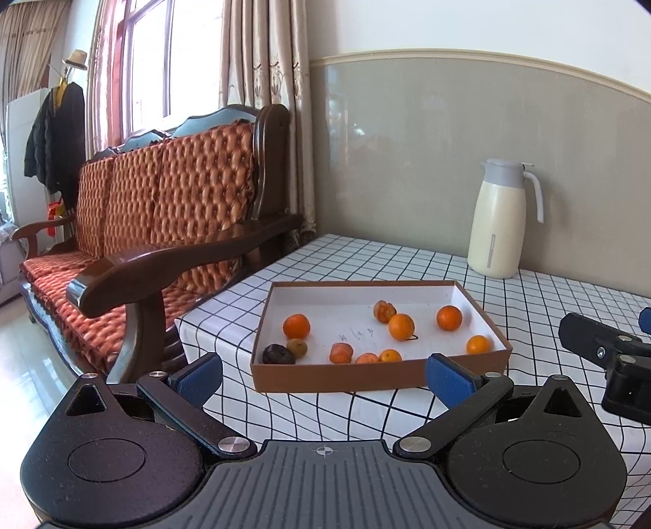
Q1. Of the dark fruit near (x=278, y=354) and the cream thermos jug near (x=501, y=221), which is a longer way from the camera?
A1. the cream thermos jug

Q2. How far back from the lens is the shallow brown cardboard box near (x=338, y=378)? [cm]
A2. 34.3 cm

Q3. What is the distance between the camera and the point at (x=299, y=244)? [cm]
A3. 99.3 cm

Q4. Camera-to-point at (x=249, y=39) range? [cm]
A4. 80.2 cm

